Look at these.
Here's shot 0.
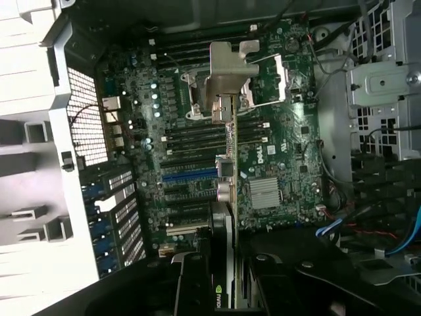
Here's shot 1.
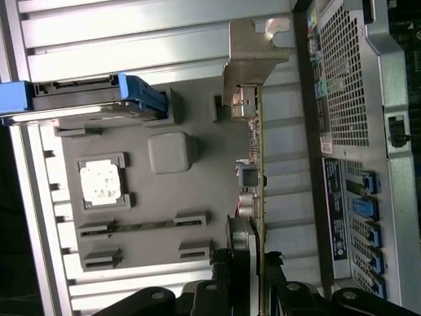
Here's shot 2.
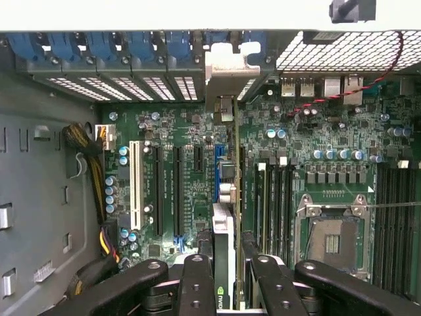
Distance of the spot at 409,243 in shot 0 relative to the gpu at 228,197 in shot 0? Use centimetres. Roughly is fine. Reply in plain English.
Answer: Estimated: 29 centimeters.
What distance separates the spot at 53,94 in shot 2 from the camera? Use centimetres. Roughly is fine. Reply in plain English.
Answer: About 18 centimeters.
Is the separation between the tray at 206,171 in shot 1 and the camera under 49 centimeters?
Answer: yes
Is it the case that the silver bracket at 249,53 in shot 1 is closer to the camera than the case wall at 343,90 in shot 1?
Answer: yes
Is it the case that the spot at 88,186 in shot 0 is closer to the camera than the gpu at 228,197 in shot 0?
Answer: no
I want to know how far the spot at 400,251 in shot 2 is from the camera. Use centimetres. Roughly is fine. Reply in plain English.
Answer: 26 centimeters from the camera.
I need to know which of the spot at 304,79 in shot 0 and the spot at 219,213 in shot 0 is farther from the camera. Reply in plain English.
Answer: That would be the spot at 304,79 in shot 0.
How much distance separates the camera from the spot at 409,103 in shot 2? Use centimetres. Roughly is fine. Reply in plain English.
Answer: Maybe 26 centimeters.
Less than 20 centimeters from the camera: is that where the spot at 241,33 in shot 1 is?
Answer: yes
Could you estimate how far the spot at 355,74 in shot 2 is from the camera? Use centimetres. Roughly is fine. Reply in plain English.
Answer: 22 centimeters, roughly.
